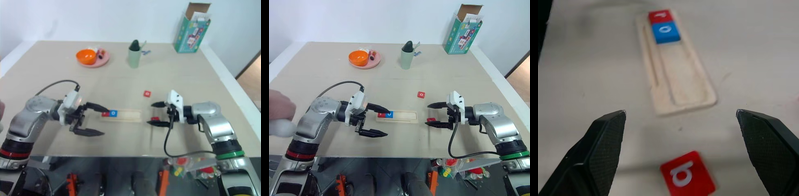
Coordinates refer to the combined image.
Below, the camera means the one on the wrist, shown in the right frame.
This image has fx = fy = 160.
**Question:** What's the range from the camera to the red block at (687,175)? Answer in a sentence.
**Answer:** From the lens, the red block at (687,175) is about 4.5 inches away.

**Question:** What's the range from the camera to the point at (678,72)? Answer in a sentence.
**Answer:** From the lens, the point at (678,72) is about 6.6 inches away.

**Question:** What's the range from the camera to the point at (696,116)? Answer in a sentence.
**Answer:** From the lens, the point at (696,116) is about 5.5 inches away.

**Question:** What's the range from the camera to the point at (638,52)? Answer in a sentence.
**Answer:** From the lens, the point at (638,52) is about 7.3 inches away.

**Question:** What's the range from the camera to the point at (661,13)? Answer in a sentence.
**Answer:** From the lens, the point at (661,13) is about 8.7 inches away.

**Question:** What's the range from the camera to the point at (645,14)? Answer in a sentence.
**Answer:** From the lens, the point at (645,14) is about 9.1 inches away.

